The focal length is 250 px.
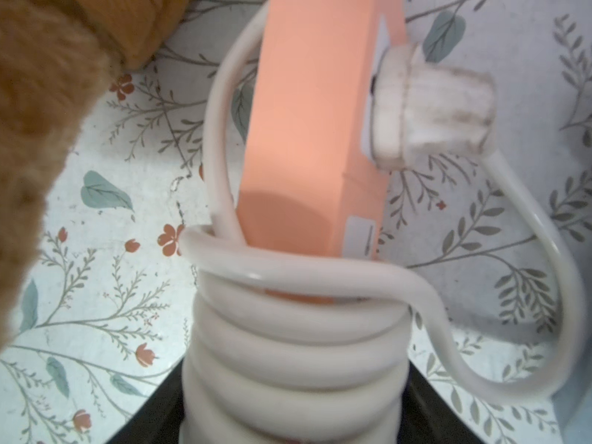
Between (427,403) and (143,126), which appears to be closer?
(427,403)

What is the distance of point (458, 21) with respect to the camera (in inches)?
4.44

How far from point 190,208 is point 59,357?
112 mm

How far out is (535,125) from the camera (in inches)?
4.38

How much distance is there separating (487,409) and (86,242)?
21.9cm

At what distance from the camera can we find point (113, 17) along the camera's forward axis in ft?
0.260

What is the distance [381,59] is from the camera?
72 millimetres

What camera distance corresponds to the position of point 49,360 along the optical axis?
0.466 ft

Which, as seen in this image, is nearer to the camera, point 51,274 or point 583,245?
point 583,245

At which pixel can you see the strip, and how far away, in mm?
(307, 134), 70 mm

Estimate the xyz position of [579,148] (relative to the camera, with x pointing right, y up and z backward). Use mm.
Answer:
(126, 30, -110)

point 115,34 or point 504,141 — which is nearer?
point 115,34

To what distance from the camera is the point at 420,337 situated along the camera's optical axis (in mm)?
120

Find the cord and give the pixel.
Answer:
(288, 334)

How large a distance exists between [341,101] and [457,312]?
108mm

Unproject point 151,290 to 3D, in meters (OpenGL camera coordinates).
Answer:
(-0.078, -0.034, -0.134)

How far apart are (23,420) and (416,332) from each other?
0.738 feet

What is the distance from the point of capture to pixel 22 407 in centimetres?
14.5

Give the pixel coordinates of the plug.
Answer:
(431,112)

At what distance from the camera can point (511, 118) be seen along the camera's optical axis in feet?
0.368
